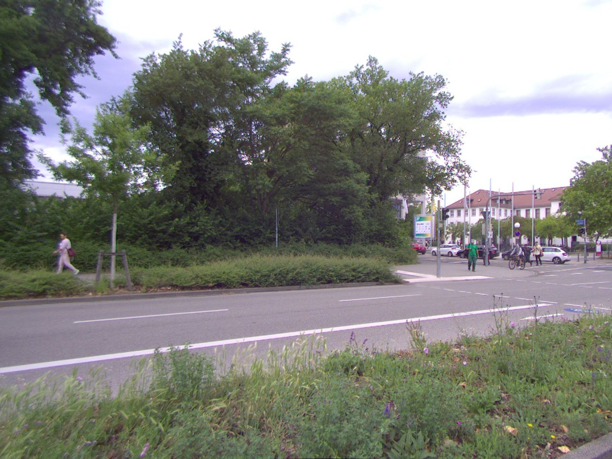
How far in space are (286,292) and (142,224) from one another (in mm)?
9446

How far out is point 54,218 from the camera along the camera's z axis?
54.9ft

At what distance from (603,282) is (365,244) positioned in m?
11.9

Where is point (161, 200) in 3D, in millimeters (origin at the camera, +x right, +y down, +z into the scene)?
(-7283, -1410, 19635)

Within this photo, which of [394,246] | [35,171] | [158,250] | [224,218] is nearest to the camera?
[158,250]

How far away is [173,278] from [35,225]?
8203 millimetres

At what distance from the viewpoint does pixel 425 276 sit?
16.3 meters

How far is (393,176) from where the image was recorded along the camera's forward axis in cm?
2980

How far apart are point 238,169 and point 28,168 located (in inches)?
987

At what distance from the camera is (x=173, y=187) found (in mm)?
18071

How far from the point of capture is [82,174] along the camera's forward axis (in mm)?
10659

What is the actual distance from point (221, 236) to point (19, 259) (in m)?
8.20

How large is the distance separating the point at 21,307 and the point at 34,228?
863cm

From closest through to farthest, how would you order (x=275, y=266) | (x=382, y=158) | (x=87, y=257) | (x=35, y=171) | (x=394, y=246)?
(x=275, y=266) → (x=87, y=257) → (x=394, y=246) → (x=382, y=158) → (x=35, y=171)

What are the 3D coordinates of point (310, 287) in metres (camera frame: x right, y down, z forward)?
(0.18, 1.87, 12.63)

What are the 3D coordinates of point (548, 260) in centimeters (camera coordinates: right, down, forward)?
(1997, 246, 2976)

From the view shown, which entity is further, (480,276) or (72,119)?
(480,276)

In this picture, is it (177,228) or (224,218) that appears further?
(224,218)

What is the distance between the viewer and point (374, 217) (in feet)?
83.2

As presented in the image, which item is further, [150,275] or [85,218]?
[85,218]

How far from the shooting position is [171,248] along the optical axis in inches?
701

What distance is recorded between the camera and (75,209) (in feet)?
54.0

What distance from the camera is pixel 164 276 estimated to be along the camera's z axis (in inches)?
466
